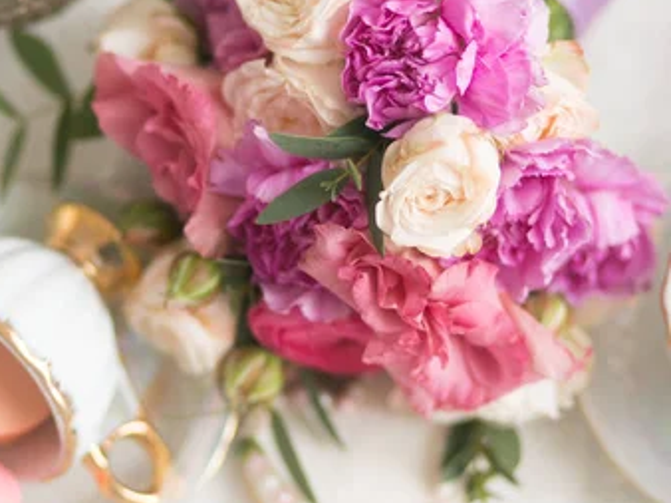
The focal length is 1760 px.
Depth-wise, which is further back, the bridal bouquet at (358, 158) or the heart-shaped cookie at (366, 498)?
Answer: heart-shaped cookie
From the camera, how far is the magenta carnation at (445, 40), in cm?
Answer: 47.6
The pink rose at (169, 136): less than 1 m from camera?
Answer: Yes.
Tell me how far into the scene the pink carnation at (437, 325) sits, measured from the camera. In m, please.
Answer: 0.503
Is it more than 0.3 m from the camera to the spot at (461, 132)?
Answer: Yes.
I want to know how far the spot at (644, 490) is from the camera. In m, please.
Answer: 0.587
